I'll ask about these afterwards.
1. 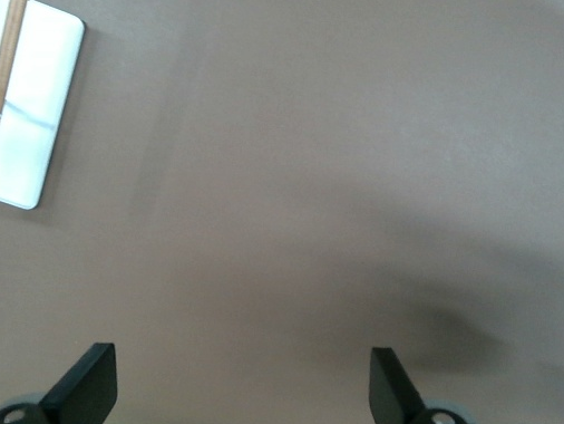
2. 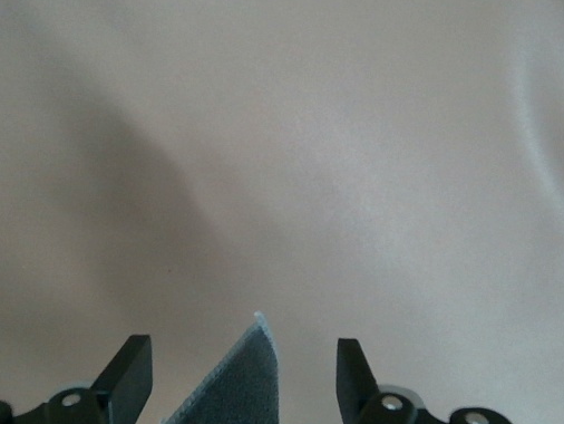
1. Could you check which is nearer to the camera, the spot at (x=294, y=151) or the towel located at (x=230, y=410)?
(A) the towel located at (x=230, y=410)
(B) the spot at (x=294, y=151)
(A) the towel located at (x=230, y=410)
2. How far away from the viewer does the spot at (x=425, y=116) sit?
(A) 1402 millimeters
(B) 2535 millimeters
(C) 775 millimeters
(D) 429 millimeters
(D) 429 millimeters
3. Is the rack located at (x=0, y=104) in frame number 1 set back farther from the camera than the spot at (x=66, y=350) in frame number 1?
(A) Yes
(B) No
(B) No
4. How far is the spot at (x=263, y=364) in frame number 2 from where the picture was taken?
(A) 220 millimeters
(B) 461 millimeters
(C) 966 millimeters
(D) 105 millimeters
(A) 220 millimeters
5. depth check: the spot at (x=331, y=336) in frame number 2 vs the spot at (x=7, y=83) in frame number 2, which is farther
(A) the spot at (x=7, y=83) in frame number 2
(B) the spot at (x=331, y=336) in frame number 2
(B) the spot at (x=331, y=336) in frame number 2
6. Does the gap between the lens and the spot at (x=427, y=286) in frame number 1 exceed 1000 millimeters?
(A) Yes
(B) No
(B) No
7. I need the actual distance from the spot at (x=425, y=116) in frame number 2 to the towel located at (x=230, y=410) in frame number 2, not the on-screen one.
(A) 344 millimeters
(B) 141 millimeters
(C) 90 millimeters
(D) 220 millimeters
(A) 344 millimeters
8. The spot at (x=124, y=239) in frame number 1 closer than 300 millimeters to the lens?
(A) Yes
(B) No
(B) No
